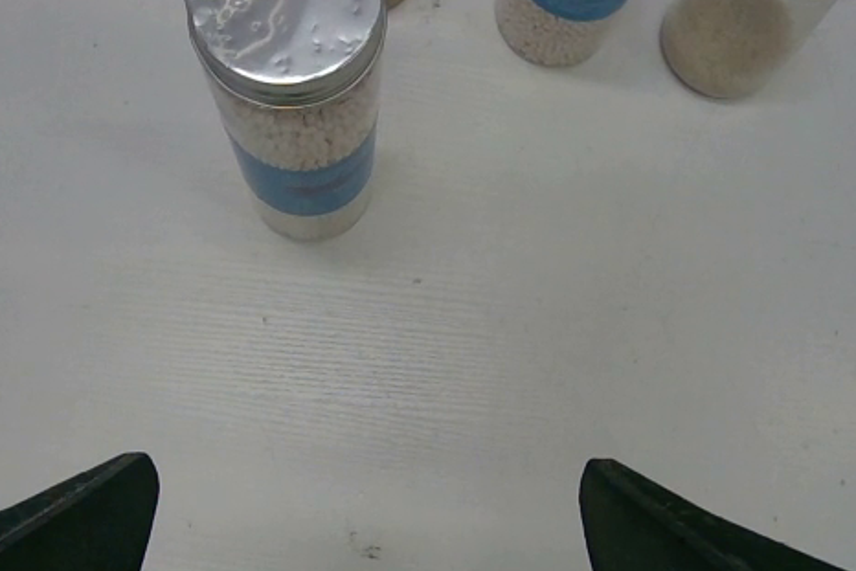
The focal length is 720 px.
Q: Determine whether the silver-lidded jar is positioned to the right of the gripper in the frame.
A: Nope.
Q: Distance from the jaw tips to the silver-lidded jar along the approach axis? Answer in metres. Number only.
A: 0.126
